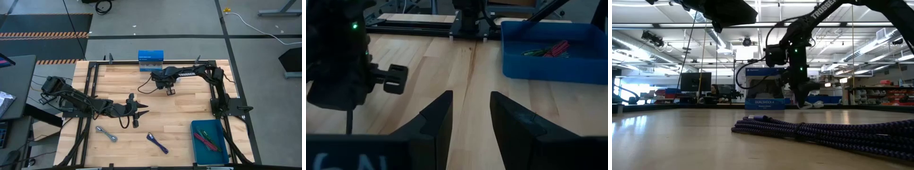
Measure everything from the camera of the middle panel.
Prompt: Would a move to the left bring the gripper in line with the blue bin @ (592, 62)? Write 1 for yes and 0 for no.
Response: 0

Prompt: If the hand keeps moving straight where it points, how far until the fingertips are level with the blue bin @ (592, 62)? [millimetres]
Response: 260

